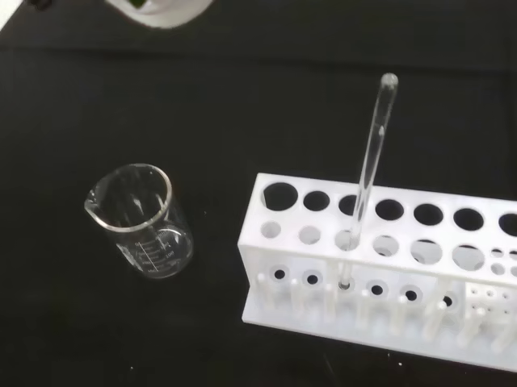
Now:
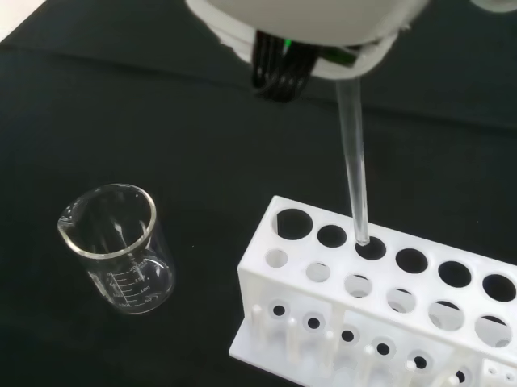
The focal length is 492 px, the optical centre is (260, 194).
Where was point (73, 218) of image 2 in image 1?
[97, 199]
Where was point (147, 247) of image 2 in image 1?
[165, 218]
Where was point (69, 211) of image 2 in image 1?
[92, 194]
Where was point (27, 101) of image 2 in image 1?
[32, 95]
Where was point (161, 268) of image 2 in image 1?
[180, 236]
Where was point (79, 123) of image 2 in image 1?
[84, 111]
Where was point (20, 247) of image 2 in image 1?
[49, 230]
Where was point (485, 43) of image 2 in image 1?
out of view
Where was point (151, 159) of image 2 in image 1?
[156, 138]
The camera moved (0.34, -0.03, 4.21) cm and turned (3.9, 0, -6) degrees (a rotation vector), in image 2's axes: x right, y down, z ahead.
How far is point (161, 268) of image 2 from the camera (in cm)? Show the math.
Match in image 1: (180, 236)
Lens distortion: small
Without the rotation = (180, 236) rotated by (-3.9, 0, 6) degrees = (174, 261)
Parallax in x = 174 - 161 = 13 px
Pixels from centre = 174 - 260 = -86 px
Depth = (focal length * move right - pixels from centre * move ahead) / parallax = (492 * 0.34 - (-86) * 4.21) / 13 = (167.28 - (-362.06)) / 13 = 529.34 / 13 = 40.7 cm
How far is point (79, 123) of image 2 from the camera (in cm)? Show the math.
Match in image 1: (84, 111)
Lens distortion: small
Without the rotation = (84, 111) rotated by (-3.9, 0, 6) degrees = (94, 127)
Parallax in x = 94 - 79 = 15 px
Pixels from centre = 94 - 260 = -166 px
Depth = (focal length * move right - pixels from centre * move ahead) / parallax = (492 * 0.34 - (-166) * 4.21) / 15 = (167.28 - (-698.86)) / 15 = 866.14 / 15 = 57.7 cm
